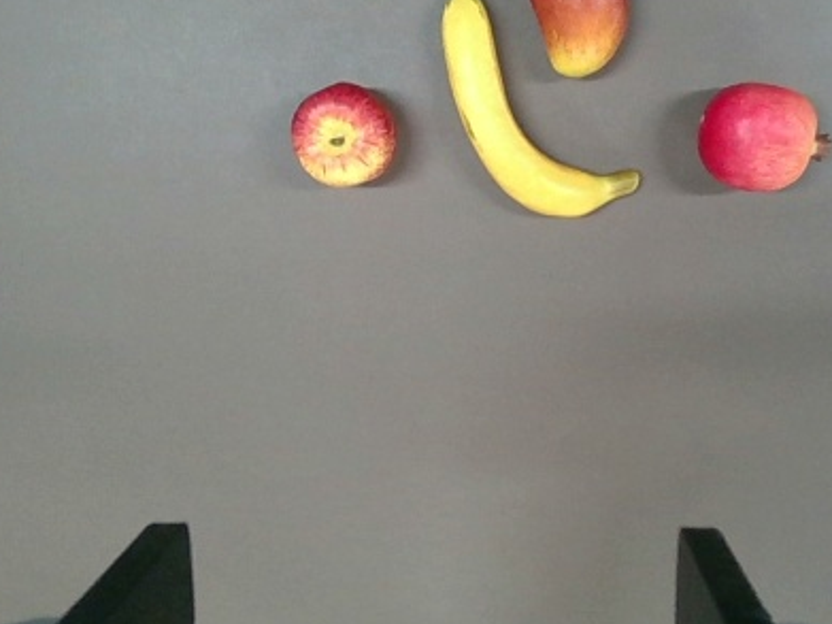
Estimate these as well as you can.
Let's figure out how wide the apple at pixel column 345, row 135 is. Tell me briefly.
roughly 7.2 centimeters
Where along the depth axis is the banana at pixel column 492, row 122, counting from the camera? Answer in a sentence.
The depth is 58.0 centimeters.
